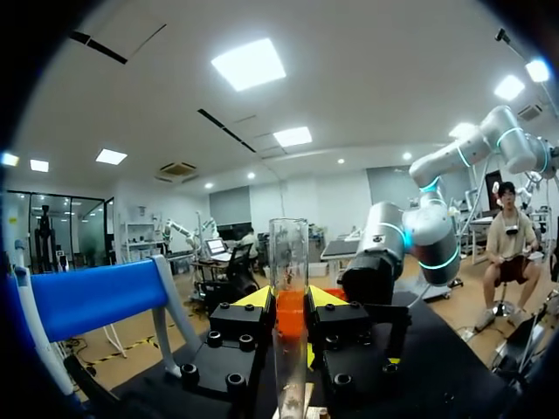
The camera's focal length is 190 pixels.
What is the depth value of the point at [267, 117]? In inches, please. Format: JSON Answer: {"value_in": 93.5}
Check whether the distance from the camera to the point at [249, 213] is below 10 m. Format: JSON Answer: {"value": true}
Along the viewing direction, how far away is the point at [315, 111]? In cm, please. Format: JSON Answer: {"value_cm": 231.7}
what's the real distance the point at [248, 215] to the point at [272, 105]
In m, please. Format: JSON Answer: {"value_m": 4.049}
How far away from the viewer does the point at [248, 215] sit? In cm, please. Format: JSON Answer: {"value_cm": 574.5}
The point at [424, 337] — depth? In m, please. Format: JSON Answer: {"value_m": 0.284}
